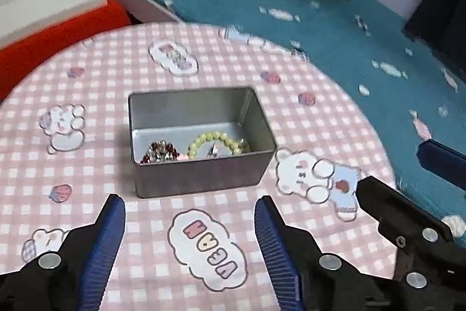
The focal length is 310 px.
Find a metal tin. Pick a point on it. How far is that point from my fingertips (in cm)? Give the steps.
Where the fingertips would meet: at (189, 204), depth ~ 13.1 cm
Metal tin: at (173, 117), depth ~ 37.2 cm
Forward = object depth - fingertip depth = 37.2 - 13.1 = 24.1 cm
Right of the fingertips ~ -1.9 cm
Down from the fingertips ~ -4.3 cm
Total distance = sqrt(forward**2 + right**2 + down**2) = sqrt(24.1**2 + (-1.9)**2 + (-4.3)**2) = 24.6 cm
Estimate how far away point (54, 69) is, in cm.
44.4
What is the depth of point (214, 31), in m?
0.537
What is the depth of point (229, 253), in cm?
29.2
